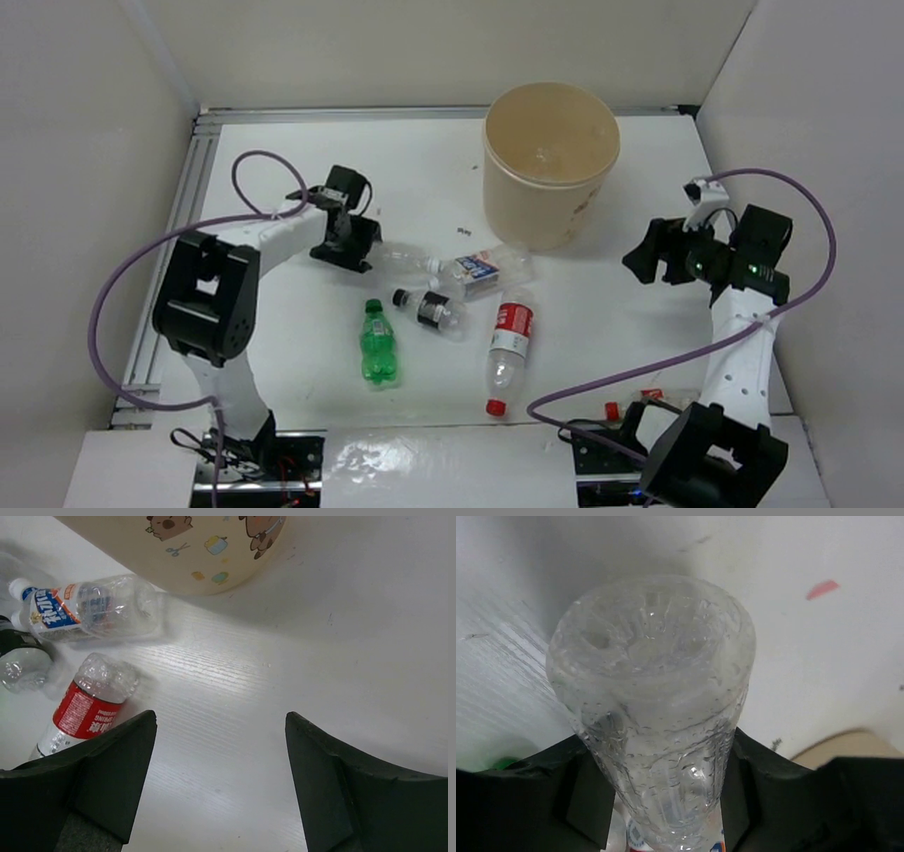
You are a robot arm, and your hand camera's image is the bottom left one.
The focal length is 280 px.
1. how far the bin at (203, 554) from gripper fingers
Around 154 millimeters to the bin at (203, 554).
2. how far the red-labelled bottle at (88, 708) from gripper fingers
Around 218 millimeters to the red-labelled bottle at (88, 708).
